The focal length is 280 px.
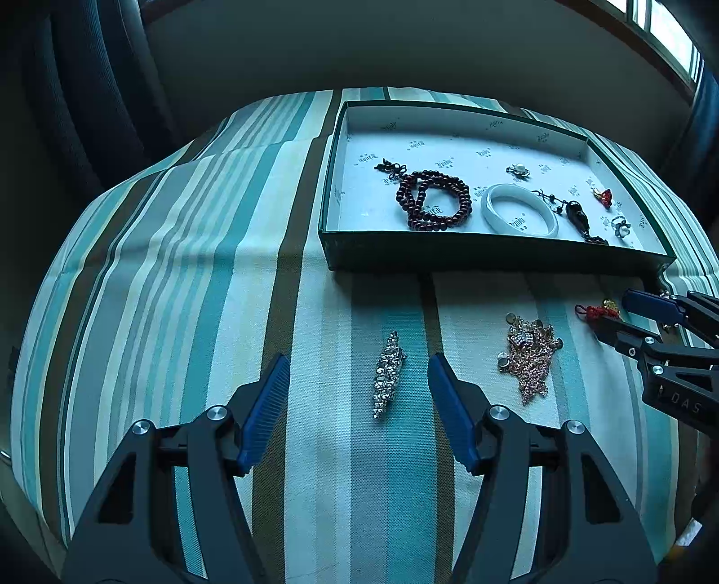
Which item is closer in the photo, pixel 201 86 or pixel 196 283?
pixel 196 283

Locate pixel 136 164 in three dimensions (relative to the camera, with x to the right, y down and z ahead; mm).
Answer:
(-577, -329, 485)

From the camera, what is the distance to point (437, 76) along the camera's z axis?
533mm

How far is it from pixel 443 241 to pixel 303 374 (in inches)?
4.02

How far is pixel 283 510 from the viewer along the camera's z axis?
0.325ft

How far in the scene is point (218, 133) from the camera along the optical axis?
37.2 centimetres

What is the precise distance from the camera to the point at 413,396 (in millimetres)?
129

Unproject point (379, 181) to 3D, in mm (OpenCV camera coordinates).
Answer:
(17, -91, 216)

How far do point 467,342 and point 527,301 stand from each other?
5.4cm

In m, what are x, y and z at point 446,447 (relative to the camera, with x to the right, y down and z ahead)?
(0.042, 0.075, 0.114)

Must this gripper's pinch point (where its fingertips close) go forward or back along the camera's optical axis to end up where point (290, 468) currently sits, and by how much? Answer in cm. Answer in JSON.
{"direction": "back", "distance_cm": 1.9}

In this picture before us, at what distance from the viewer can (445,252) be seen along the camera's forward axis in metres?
0.15

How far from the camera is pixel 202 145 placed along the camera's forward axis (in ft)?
1.19

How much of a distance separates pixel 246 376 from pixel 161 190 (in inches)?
10.25

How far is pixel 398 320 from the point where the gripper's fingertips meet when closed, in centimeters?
3.6

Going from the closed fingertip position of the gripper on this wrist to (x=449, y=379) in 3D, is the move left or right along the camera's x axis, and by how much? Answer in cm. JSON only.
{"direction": "right", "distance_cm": 3.3}

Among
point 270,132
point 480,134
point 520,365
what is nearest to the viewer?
point 520,365

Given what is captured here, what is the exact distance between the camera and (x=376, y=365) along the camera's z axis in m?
0.14

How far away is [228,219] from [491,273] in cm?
20.3

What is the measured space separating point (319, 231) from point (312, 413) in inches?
3.66

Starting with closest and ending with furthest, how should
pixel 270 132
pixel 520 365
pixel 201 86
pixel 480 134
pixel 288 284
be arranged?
pixel 520 365, pixel 288 284, pixel 480 134, pixel 270 132, pixel 201 86

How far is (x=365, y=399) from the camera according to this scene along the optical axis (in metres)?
0.13

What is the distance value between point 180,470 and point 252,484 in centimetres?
4.7

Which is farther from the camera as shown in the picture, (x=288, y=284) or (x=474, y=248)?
(x=288, y=284)

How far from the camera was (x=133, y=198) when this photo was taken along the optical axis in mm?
249

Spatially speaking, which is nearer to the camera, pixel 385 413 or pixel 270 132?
pixel 385 413

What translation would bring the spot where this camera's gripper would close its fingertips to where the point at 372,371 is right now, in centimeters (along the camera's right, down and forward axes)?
(0.7, 0.6, 0.7)
